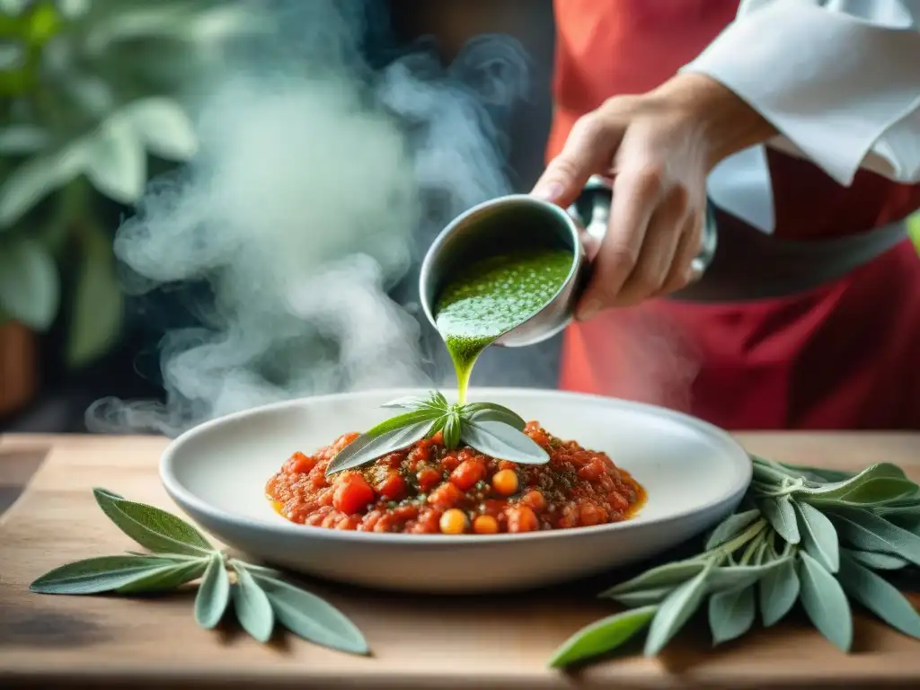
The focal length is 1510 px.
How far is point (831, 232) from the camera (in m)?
0.96
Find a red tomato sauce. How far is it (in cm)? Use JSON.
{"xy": [456, 490], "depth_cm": 65.1}
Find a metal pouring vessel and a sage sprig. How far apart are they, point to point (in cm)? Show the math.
Metal pouring vessel: pixel (532, 234), depth ≈ 74.5 cm
Sage sprig: pixel (203, 566), depth ≈ 62.5 cm
Offset in the image plane ≈ 20.4 cm
Depth offset = 74.5 - 62.5 = 12.0 cm
Total distance = √(offset in the image plane² + depth offset²) = √(20.4² + 12.0²) = 23.7 cm
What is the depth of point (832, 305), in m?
0.98
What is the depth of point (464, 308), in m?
0.71
